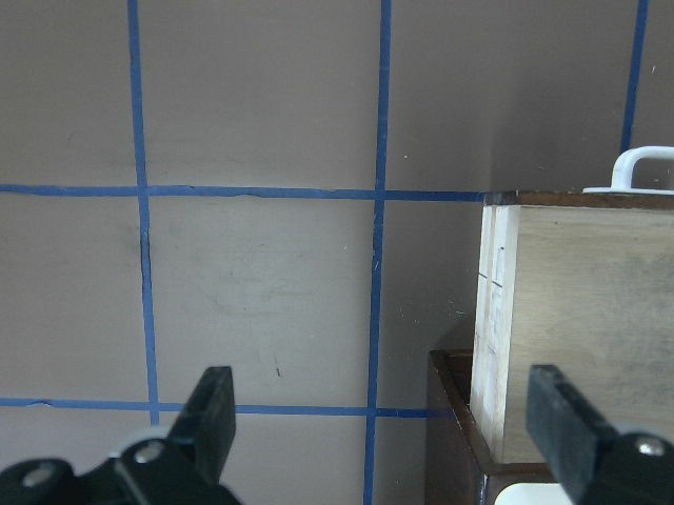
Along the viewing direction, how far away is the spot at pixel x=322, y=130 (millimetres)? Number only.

481

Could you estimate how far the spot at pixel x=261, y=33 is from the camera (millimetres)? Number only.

466

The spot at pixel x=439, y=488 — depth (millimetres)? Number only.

458

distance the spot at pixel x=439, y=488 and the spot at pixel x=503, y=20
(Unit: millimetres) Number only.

444

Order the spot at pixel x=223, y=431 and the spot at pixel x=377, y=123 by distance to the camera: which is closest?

spot at pixel x=223, y=431

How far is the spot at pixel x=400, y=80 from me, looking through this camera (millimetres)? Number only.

472

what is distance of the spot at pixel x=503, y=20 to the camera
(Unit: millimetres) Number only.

463

